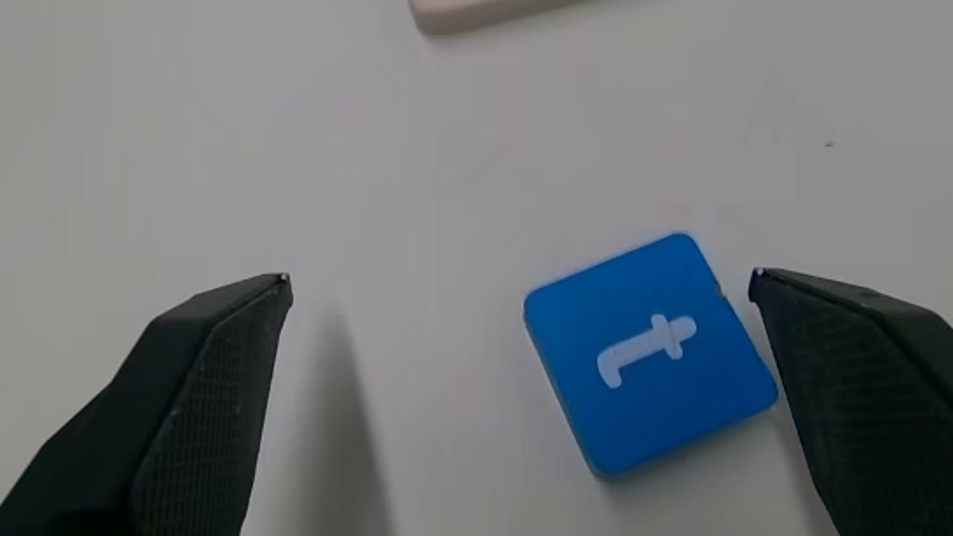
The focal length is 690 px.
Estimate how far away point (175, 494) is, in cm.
6.3
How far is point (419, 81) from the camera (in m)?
0.14
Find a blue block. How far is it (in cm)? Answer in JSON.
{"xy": [655, 365], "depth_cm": 10.7}
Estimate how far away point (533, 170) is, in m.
0.14
